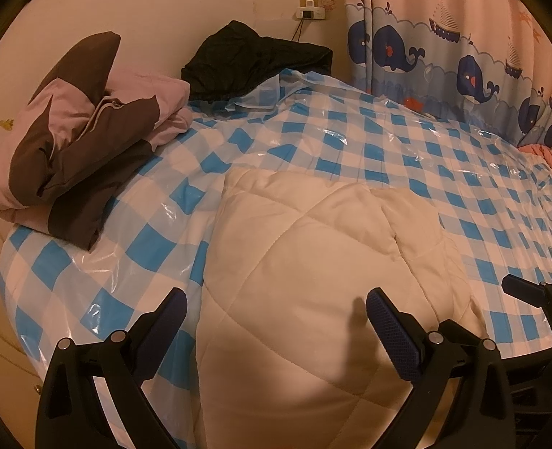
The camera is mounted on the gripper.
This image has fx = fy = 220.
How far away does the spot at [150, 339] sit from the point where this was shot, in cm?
roughly 7 cm
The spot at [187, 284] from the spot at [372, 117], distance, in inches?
roughly 27 in
